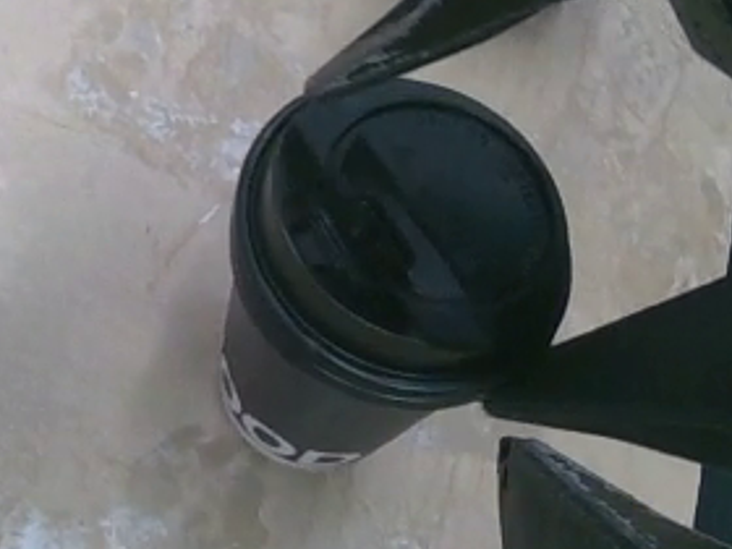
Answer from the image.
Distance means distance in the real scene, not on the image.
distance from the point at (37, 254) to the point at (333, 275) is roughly 143 mm
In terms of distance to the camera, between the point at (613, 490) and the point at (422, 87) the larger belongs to the point at (422, 87).
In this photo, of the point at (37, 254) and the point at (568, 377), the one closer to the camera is the point at (568, 377).
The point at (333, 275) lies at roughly 231 mm from the camera.
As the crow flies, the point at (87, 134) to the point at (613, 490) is 274 mm.
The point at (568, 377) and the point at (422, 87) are 81 mm apart.
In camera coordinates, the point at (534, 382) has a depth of 255 mm.
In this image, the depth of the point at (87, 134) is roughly 353 mm.
